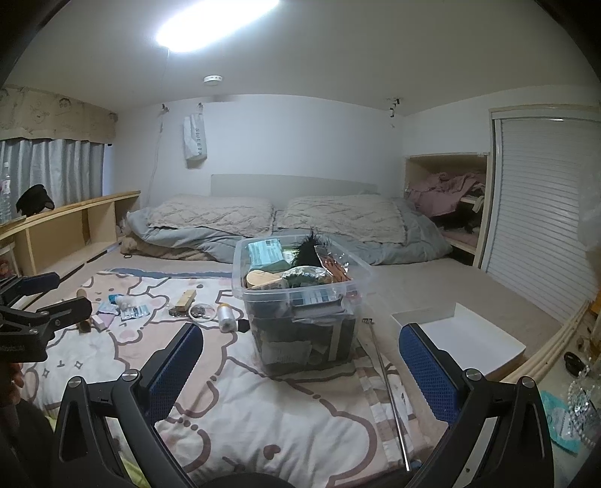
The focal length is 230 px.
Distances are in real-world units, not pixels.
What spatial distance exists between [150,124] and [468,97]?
6.483 ft

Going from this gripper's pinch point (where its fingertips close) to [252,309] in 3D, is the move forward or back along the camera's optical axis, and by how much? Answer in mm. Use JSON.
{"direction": "forward", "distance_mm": 235}

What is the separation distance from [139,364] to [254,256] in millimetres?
387

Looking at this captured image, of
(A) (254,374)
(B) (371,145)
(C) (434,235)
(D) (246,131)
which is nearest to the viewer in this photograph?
(A) (254,374)

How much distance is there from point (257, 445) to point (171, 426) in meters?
0.14

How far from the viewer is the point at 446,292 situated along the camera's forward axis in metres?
0.76

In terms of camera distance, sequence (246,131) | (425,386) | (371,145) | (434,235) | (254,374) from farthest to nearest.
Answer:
(371,145) > (246,131) > (434,235) > (254,374) > (425,386)

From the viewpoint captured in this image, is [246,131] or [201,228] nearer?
[201,228]

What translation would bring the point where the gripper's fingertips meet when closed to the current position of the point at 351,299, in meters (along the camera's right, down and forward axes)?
(0.081, 0.033, 0.255)

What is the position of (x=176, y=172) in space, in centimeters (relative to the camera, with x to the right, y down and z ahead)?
(-83.5, -57.4, 129.9)

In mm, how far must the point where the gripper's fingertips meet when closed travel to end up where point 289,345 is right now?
301

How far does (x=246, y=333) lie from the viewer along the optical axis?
21.13 inches

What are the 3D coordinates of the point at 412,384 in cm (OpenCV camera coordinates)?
(20.4, 23.4, 35.1)

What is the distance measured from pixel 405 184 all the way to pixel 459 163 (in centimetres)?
48.9

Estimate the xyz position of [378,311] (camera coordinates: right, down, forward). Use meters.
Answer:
(0.229, 0.159, 0.666)

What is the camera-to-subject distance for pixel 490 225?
842 millimetres

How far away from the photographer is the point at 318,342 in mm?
418

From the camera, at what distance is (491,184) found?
79.2cm

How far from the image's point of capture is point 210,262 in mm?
1022

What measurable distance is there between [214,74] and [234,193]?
0.78 metres

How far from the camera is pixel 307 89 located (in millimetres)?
1156

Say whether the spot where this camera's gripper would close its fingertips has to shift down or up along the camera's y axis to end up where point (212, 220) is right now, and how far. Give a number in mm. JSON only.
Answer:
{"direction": "up", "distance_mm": 219}

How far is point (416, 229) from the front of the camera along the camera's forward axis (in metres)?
1.14

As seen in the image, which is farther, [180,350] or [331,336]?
[331,336]

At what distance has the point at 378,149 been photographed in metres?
1.47

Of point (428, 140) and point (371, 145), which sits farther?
point (371, 145)

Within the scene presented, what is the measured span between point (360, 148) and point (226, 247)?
1121 mm
